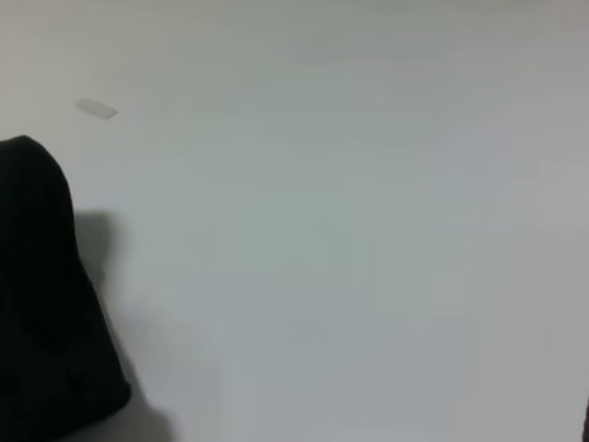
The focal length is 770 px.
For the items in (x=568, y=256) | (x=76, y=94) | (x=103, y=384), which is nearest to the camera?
(x=103, y=384)

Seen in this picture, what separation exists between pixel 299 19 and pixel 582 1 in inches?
9.63

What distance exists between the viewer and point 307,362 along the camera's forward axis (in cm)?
43.0

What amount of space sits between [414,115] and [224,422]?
0.910 ft

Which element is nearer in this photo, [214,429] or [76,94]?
[214,429]

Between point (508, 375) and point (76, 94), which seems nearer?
point (508, 375)

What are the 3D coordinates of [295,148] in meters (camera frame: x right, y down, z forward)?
(0.001, -0.051, 0.545)

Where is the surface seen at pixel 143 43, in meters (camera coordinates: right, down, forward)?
(-0.123, -0.144, 0.626)

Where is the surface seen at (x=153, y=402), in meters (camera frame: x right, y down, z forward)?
(-0.075, 0.097, 0.411)

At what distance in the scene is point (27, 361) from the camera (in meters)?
0.389

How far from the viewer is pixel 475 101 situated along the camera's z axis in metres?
0.584

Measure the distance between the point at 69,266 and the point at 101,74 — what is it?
0.708 feet

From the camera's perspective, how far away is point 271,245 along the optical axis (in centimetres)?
48.5

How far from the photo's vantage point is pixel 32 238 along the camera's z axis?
421 millimetres

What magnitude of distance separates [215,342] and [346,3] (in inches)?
14.19

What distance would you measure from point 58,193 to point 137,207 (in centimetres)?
7.1

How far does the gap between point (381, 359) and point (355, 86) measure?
24.2 cm

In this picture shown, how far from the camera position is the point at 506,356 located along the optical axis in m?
0.437

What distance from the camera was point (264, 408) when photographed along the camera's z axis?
41.0cm

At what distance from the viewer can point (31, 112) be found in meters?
0.565

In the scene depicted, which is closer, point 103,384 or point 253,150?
point 103,384

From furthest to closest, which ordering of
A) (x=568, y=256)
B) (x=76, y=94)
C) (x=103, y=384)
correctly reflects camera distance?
(x=76, y=94), (x=568, y=256), (x=103, y=384)

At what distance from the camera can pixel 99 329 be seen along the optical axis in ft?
1.343
